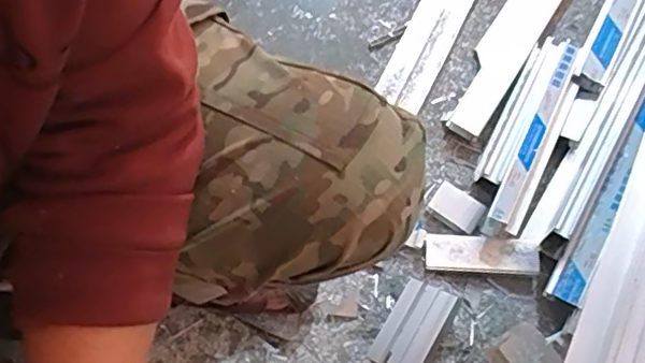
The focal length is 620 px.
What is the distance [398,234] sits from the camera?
37.7 cm

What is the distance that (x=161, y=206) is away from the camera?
0.34 m

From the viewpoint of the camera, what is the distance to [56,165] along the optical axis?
33.4cm

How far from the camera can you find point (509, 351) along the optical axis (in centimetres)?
66.6

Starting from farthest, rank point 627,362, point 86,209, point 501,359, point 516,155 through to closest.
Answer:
point 516,155, point 501,359, point 627,362, point 86,209

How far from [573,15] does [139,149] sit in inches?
30.47

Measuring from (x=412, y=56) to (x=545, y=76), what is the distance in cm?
23.2

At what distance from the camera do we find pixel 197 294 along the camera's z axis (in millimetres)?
575

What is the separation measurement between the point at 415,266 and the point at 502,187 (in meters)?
0.14

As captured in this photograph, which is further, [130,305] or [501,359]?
[501,359]

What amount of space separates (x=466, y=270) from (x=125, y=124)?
547mm

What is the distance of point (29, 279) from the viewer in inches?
13.01

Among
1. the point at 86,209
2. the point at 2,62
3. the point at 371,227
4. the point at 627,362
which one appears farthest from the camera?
the point at 627,362

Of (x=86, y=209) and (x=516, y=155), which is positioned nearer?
(x=86, y=209)

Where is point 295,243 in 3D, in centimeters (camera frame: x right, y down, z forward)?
(-1.6, 3.7, 36.9)

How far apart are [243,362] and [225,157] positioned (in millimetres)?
429

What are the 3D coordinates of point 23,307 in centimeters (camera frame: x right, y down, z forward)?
(-16.3, 6.9, 33.5)

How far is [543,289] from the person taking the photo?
755mm

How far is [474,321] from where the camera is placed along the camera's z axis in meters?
0.75

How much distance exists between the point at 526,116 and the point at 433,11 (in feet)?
0.95

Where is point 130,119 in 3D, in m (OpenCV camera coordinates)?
(-0.097, -0.031, 0.313)

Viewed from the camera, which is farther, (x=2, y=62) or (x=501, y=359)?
(x=501, y=359)

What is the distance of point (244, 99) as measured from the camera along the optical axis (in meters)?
0.38
